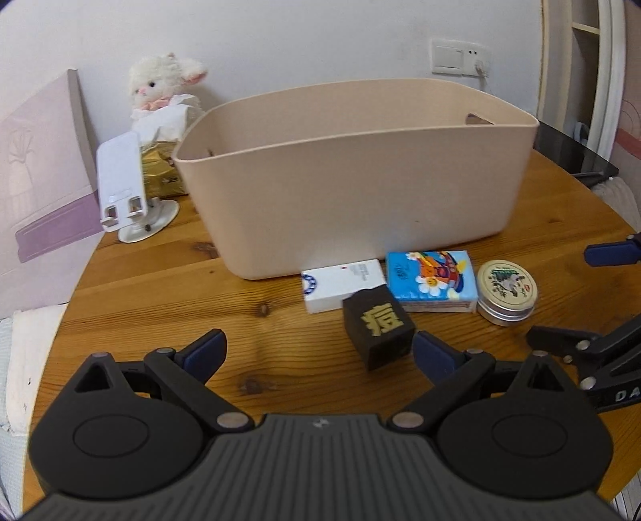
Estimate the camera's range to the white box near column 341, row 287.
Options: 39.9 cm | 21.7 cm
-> 21.7 cm
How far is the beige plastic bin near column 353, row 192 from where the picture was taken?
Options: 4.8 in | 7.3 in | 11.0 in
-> 7.3 in
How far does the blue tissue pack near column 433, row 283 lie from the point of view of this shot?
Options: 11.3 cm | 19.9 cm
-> 19.9 cm
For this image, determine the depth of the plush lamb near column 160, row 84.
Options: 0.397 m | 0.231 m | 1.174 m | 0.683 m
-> 0.397 m
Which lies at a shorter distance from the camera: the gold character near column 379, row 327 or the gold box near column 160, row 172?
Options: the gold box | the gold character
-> the gold character
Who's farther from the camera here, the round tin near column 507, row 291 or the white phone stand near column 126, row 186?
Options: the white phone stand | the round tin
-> the white phone stand
